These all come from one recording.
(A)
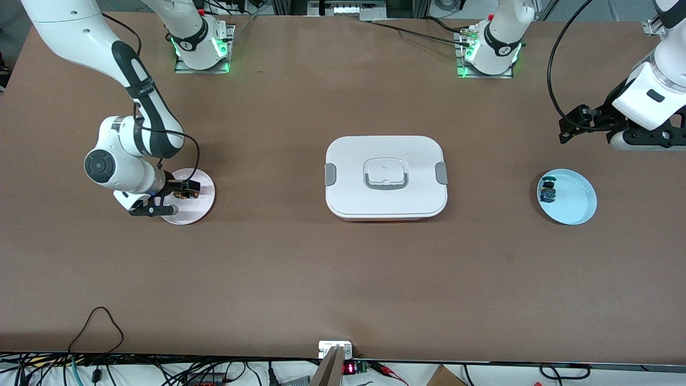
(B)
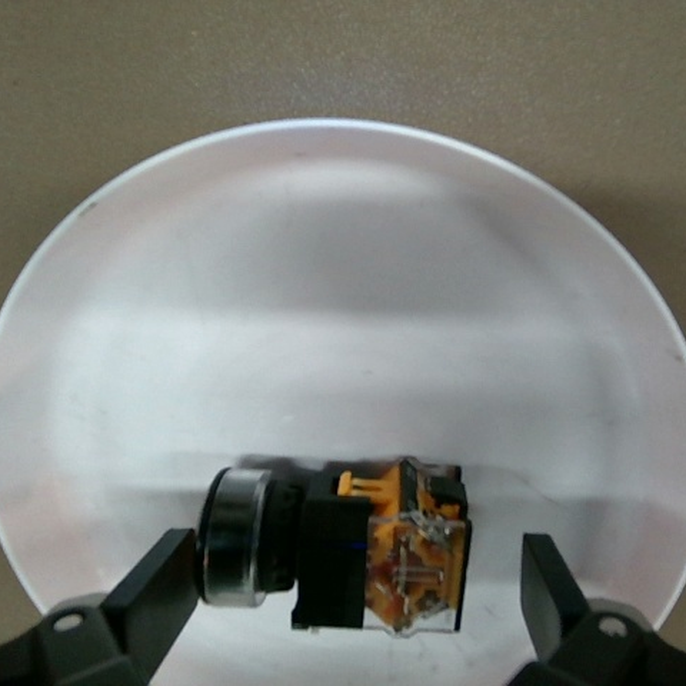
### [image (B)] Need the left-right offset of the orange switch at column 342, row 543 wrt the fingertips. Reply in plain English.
Relative to the jaws, the side-to-side position of the orange switch at column 342, row 543 is 0.4 cm left.

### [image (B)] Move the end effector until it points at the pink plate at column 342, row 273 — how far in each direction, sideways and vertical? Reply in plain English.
Aligning the claw with the pink plate at column 342, row 273 in the gripper frame takes 0.4 cm left and 8.0 cm up.

